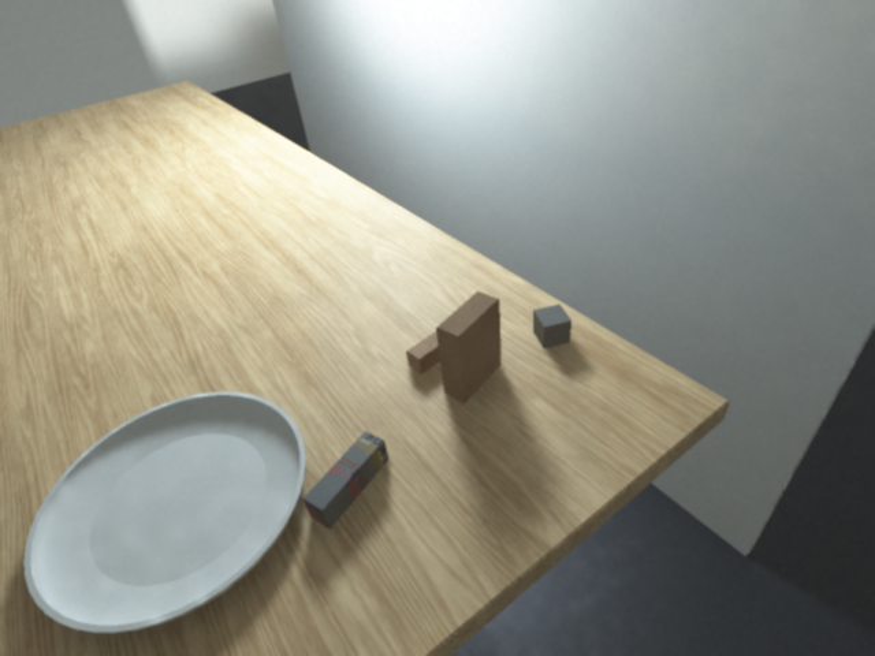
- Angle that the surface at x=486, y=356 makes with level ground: 90°
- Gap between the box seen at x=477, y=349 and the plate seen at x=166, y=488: 14.7 cm
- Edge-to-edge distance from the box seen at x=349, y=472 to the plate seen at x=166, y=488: 0.8 cm
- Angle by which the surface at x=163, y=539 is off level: 0°
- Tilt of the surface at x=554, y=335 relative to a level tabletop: 90°
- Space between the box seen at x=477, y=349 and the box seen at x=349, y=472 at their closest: 9.4 cm
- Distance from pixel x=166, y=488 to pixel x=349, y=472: 18.1 cm
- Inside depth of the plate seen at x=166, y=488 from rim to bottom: 1.8 cm
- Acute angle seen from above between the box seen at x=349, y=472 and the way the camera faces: 38°
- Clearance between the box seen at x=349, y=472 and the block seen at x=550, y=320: 21.3 cm
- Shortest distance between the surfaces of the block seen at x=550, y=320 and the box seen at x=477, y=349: 5.3 cm
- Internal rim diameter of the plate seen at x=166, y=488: 22.5 cm
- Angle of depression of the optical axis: 39°
